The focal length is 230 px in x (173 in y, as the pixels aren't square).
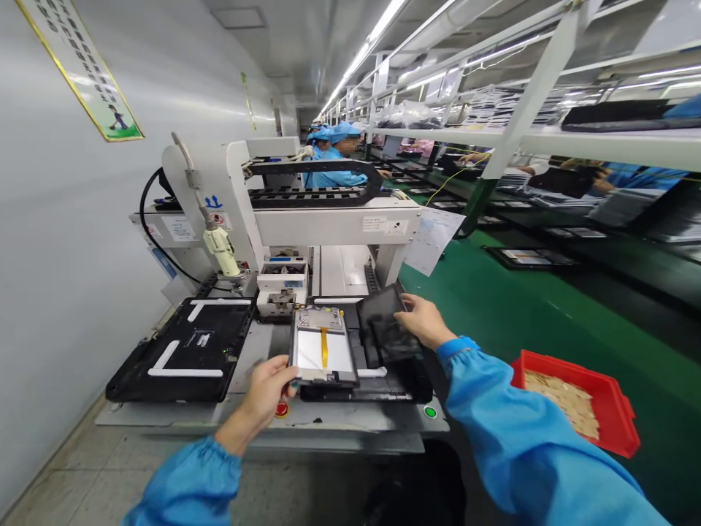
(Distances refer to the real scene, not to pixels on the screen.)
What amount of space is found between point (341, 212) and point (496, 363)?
0.418 meters

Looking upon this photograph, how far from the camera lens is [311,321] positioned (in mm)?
478

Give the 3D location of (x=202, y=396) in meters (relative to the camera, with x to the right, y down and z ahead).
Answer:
(-0.257, 0.309, 0.370)

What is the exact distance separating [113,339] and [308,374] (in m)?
1.420

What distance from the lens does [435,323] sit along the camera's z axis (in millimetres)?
399

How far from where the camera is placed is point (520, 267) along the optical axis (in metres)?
0.859

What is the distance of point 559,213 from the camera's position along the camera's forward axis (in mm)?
1415

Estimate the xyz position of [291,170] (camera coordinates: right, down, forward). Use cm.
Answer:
(-12.1, -25.0, 45.6)

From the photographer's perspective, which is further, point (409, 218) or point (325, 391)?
point (409, 218)

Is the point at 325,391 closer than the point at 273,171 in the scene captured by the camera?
Yes

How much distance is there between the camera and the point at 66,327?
1.036m

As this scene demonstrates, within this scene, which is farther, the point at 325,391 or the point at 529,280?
the point at 529,280

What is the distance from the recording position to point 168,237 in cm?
50.7

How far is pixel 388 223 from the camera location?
1.795 ft

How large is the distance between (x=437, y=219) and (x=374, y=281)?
1.061 feet

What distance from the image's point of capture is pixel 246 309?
1.883 feet

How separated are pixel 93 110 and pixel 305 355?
1.576 m

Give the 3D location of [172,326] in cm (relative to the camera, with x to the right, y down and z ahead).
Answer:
(-43.0, 20.4, 50.0)

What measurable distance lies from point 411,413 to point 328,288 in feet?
1.443

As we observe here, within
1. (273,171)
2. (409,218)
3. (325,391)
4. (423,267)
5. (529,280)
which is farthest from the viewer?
(529,280)

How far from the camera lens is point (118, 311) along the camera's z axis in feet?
3.504

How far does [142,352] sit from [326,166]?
0.648 meters

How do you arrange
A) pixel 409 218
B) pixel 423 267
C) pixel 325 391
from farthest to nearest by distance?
1. pixel 423 267
2. pixel 409 218
3. pixel 325 391
